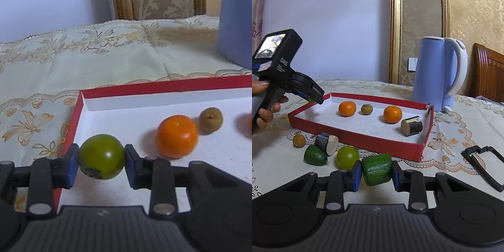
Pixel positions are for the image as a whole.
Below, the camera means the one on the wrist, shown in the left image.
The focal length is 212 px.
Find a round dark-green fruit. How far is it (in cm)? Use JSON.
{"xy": [102, 155], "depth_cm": 13.2}
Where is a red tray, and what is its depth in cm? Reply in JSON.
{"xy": [180, 85], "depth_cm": 25.8}
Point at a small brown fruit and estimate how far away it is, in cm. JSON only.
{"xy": [210, 117], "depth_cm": 21.1}
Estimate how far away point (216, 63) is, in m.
0.340
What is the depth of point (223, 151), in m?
0.199
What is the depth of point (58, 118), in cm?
28.9
